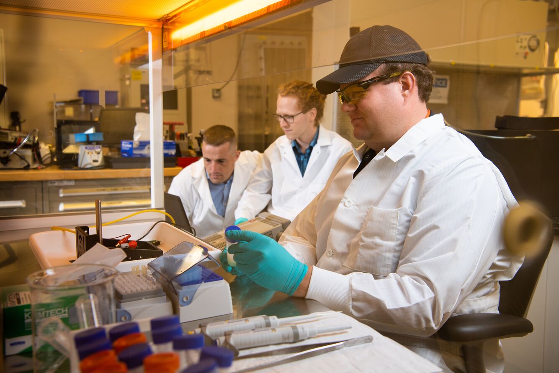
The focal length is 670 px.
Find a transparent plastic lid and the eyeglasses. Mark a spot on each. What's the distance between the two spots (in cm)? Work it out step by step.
Transparent plastic lid: pixel (183, 267), depth ≈ 130.3 cm
Eyeglasses: pixel (361, 88), depth ≈ 162.6 cm
Offset in the image plane ≈ 55.1 cm
Depth offset = 162.6 - 130.3 = 32.3 cm
Straight-line distance = √(offset in the image plane² + depth offset²) = √(55.1² + 32.3²) = 63.9 cm
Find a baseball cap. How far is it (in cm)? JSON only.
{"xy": [372, 55], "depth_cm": 143.5}
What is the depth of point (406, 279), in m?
1.450
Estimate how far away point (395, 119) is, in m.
1.670
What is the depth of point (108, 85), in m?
2.380
